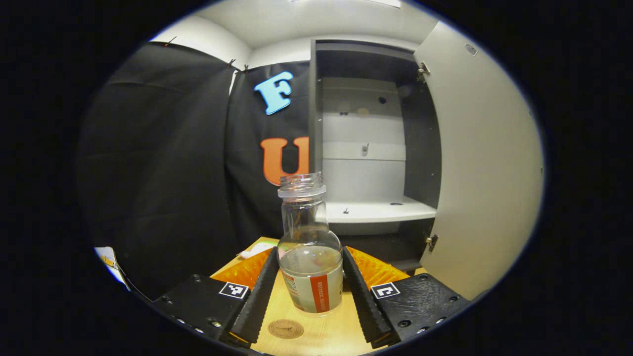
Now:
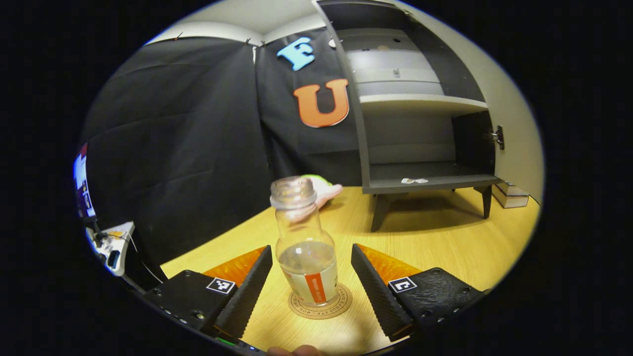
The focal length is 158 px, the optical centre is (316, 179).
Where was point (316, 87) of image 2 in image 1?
[284, 141]
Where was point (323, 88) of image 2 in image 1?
[290, 144]
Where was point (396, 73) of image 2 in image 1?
[364, 150]
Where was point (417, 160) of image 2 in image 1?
[363, 234]
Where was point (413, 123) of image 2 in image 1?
hidden
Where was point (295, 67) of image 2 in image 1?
[269, 110]
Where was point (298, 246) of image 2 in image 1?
moved
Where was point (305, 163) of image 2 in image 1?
[266, 219]
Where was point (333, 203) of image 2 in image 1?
hidden
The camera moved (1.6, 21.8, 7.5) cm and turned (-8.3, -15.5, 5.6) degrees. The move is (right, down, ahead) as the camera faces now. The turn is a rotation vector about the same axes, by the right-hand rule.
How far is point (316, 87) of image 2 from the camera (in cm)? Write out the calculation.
Same point in image 1: (284, 141)
Lens distortion: too large to triangulate
Depth ≈ 69.8 cm
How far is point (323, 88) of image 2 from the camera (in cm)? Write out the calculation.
Same point in image 1: (290, 144)
Lens distortion: too large to triangulate
Depth ≈ 68.7 cm
